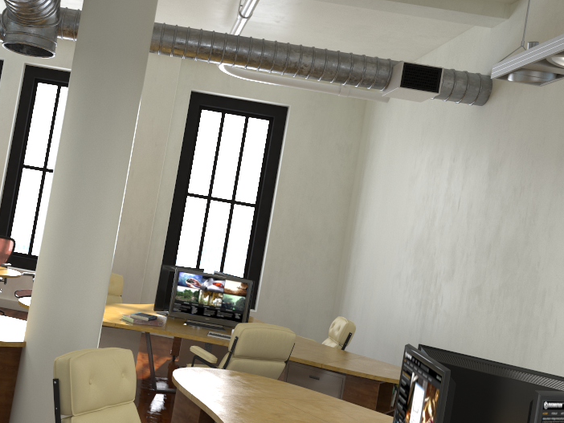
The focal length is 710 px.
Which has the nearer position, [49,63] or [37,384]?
[37,384]

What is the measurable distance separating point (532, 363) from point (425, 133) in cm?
369

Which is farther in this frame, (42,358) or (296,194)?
(296,194)

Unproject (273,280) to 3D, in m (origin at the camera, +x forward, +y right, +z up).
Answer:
(11.56, -0.15, -1.09)

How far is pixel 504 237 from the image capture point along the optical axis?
23.3 feet

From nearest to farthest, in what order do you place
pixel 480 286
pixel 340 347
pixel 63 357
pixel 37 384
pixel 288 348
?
pixel 63 357 → pixel 37 384 → pixel 288 348 → pixel 480 286 → pixel 340 347

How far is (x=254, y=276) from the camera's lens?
460 inches

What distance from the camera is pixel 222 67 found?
9.98 m

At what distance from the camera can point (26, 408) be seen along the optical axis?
14.8 feet

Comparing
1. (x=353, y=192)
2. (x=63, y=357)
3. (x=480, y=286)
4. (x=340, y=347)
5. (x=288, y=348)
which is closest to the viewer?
(x=63, y=357)

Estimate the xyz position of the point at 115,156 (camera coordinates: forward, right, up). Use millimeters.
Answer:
(4668, -1096, 371)

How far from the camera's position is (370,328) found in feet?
32.7

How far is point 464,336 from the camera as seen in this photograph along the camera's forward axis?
7.49 m

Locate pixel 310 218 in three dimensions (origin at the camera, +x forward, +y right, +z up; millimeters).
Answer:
(11695, 417, -113)

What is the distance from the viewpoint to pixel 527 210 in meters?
6.82

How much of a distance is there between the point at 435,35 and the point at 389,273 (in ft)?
9.70

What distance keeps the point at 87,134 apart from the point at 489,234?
168 inches

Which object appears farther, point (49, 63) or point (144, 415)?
point (49, 63)

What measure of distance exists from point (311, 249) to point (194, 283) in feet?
14.9

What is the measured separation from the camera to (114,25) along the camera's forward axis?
463 cm

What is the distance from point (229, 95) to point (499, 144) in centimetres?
503

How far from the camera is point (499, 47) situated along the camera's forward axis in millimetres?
7856

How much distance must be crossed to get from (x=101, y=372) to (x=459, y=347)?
4956mm
